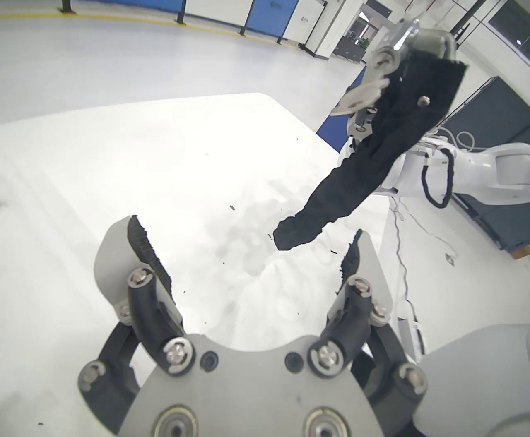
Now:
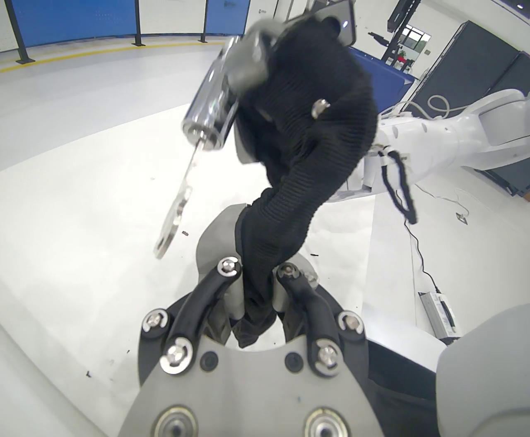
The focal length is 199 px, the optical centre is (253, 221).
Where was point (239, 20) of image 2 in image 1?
[281, 22]
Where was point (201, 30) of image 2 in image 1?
[242, 23]
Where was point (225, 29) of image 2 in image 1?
[264, 27]
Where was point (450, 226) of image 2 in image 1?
[438, 264]
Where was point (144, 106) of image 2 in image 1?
[176, 84]
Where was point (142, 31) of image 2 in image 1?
[185, 10]
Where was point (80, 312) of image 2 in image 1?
hidden
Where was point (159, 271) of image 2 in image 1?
[210, 235]
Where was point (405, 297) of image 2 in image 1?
hidden
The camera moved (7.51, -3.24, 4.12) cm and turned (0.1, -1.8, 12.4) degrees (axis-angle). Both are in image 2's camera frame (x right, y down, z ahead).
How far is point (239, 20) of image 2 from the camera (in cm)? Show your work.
Same point in image 1: (281, 22)
Lens distortion: too large to triangulate
Depth by eye ≈ 378.4 cm
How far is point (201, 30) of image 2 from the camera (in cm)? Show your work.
Same point in image 1: (242, 23)
Lens distortion: too large to triangulate
Depth by eye ≈ 333.1 cm
